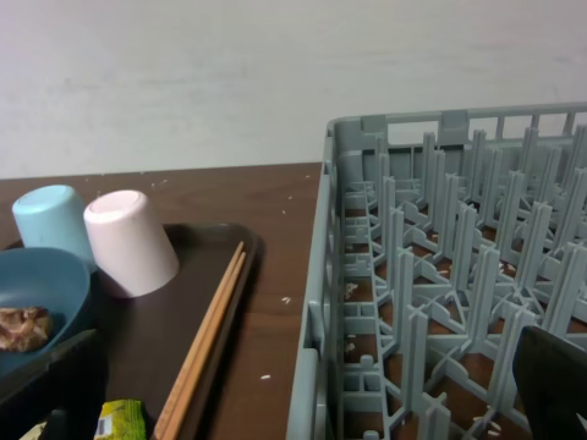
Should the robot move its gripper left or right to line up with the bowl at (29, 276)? left
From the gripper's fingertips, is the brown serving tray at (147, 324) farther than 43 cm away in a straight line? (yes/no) no
